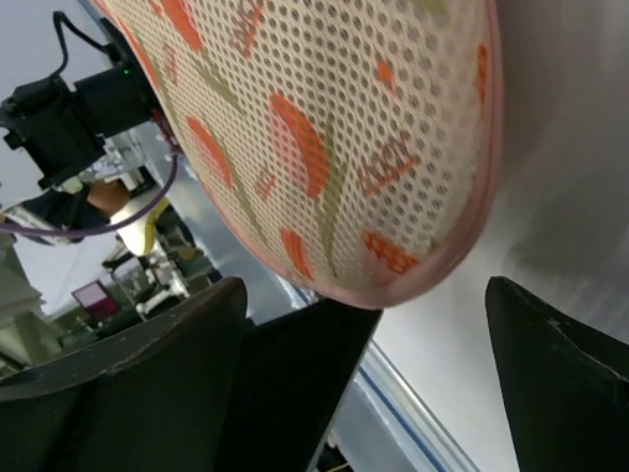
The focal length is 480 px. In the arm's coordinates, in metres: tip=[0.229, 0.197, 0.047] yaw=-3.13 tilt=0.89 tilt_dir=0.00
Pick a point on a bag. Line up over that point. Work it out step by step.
Bag: at (318, 53)
Going straight down, the gripper lands at: (366, 280)
Error right in the image ≈ -0.016 m
Error up in the image ≈ 0.070 m
Image right, in the arm's axes = (cos(yaw), sin(yaw)) = (cos(-3.13), sin(-3.13)) = (-1.000, -0.012)
Image up, in the arm's axes = (-sin(yaw), cos(yaw)) = (0.012, -1.000)
Move = error right * image right + error up * image up = -0.016 * (-1.000, -0.012) + 0.070 * (0.012, -1.000) = (0.017, -0.070) m
New position = tip + move = (0.229, 0.197) + (0.017, -0.070) = (0.246, 0.127) m
Distance to move = sqrt(0.017^2 + (-0.070)^2) = 0.072 m
Lined up before moving (within 0.02 m)? 0.072 >= 0.02, so no
